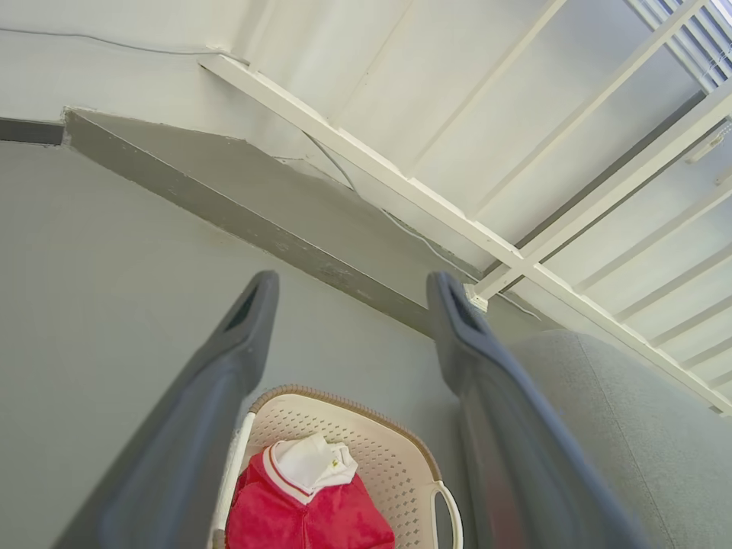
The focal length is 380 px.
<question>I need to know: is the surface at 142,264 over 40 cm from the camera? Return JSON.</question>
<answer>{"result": true}</answer>
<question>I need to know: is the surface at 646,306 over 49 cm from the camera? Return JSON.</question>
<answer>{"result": true}</answer>
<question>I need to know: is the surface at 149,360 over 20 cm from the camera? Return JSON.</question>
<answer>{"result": true}</answer>
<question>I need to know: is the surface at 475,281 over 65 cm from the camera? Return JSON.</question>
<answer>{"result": true}</answer>
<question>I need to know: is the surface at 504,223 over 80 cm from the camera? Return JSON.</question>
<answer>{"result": true}</answer>
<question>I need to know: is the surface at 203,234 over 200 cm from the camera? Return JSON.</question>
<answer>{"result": false}</answer>
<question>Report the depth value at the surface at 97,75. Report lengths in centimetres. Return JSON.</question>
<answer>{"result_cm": 57.7}</answer>
